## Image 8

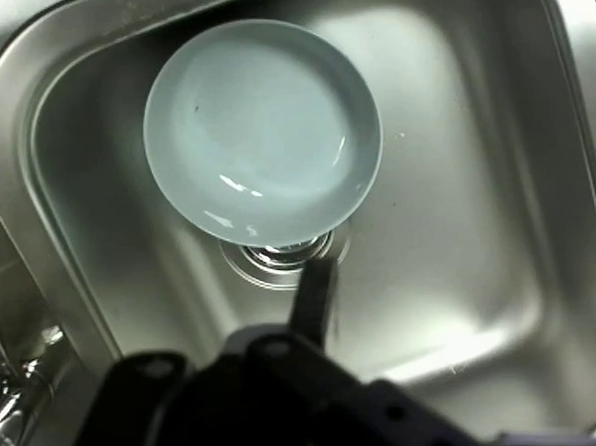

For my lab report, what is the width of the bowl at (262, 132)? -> ~184 millimeters.
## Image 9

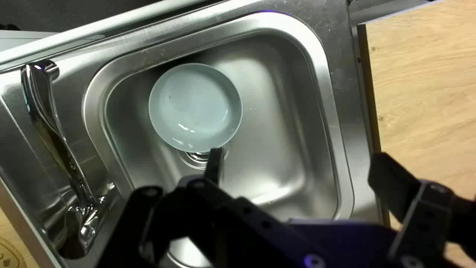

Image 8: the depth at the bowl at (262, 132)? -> ~559 millimeters.
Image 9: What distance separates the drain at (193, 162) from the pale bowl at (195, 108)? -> ~125 millimeters.
